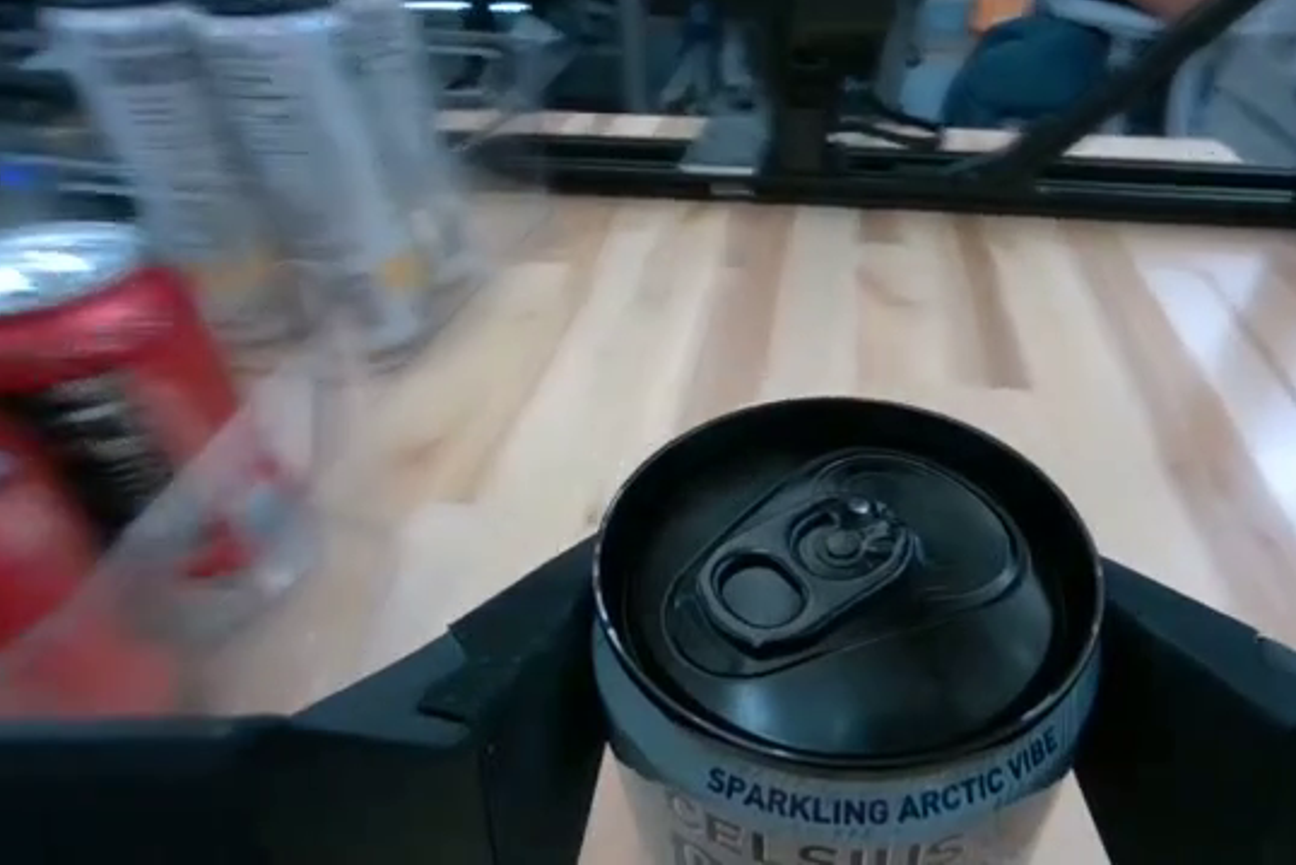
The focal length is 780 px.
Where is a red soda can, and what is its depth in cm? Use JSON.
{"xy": [68, 668], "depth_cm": 17.9}
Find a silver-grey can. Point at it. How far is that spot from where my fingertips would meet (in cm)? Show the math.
Where the fingertips would meet: at (831, 574), depth: about 11.0 cm
Silver-grey can: at (273, 37), depth: about 30.2 cm
Ahead = object depth - fingertip depth = 30.2 - 11.0 = 19.2 cm
Right of the fingertips: about -20.0 cm
Down from the fingertips: about -17.6 cm
Straight-line distance = sqrt(ahead^2 + right^2 + down^2) = sqrt(19.2^2 + (-20.0)^2 + (-17.6)^2) = 32.8 cm
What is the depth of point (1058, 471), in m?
0.337
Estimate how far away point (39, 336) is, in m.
0.188
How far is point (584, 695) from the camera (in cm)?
8.5
